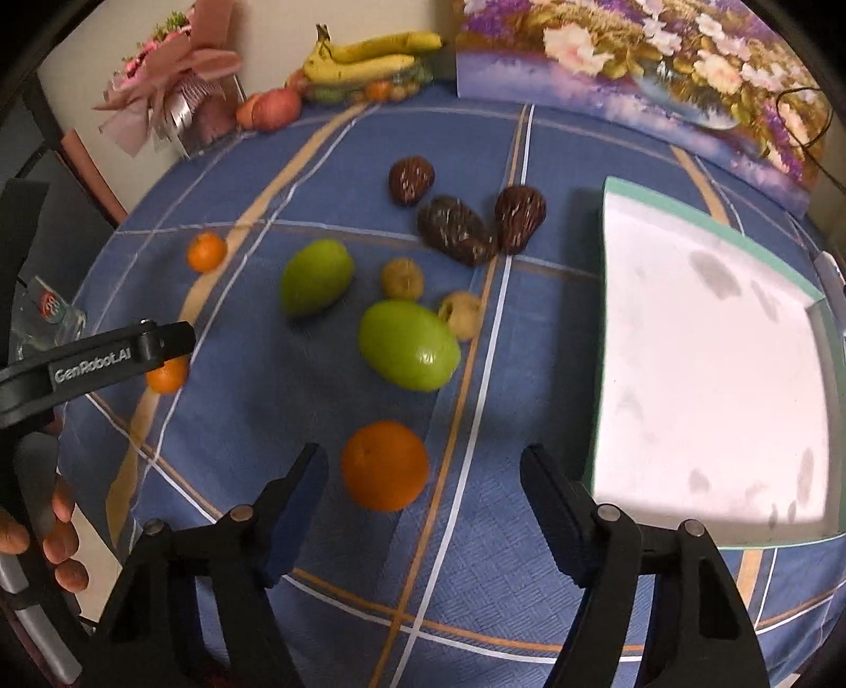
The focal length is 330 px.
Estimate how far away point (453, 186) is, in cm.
22.8
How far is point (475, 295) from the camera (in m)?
0.184
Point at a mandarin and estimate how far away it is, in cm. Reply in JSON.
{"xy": [168, 374], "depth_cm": 16.8}
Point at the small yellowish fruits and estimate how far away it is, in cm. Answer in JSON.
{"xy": [403, 277], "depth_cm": 17.1}
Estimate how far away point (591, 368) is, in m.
0.157
